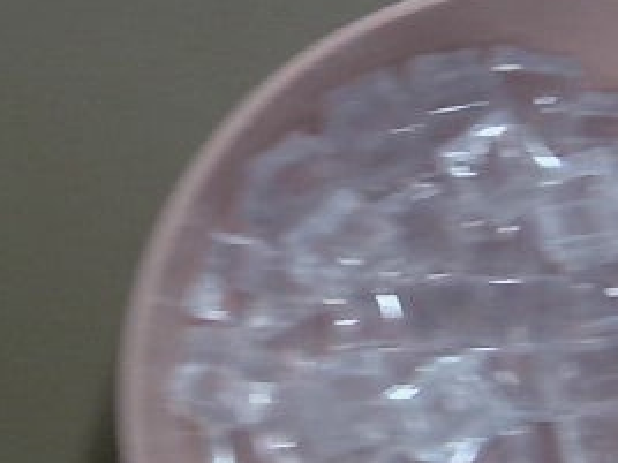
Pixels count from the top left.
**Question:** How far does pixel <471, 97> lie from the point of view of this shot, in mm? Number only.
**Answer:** 295

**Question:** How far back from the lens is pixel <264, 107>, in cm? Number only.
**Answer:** 26.3

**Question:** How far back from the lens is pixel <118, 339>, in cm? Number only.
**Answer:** 35.4

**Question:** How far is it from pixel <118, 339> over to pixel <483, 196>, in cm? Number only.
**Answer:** 13.2

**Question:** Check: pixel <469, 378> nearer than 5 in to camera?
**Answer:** no

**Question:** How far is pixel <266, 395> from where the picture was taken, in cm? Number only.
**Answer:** 29.9

